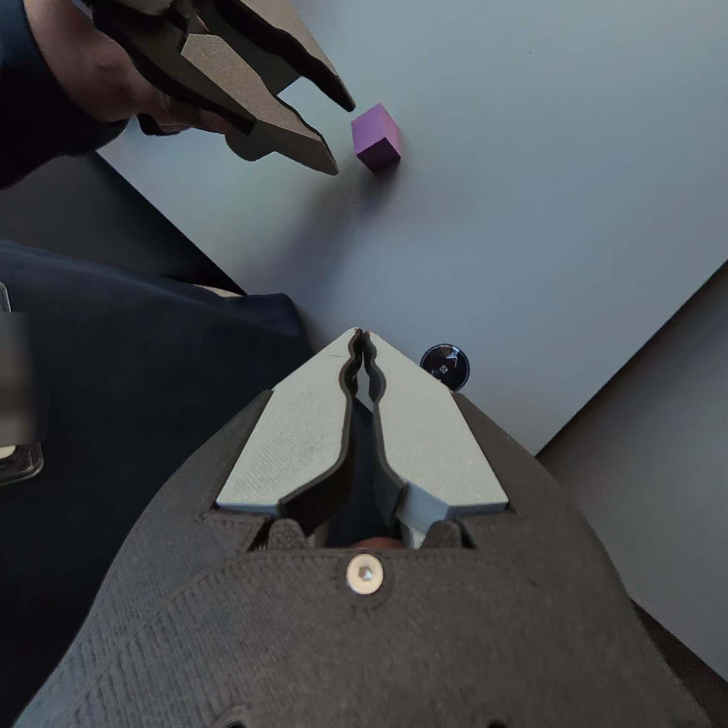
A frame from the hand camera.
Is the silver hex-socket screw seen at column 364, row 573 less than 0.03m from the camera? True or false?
false

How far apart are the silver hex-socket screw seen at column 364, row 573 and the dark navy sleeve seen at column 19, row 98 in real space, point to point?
about 32.2cm

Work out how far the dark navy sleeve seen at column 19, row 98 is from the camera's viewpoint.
about 18.9cm

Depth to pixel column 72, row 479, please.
about 13.8cm

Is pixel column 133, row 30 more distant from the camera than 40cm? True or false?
false

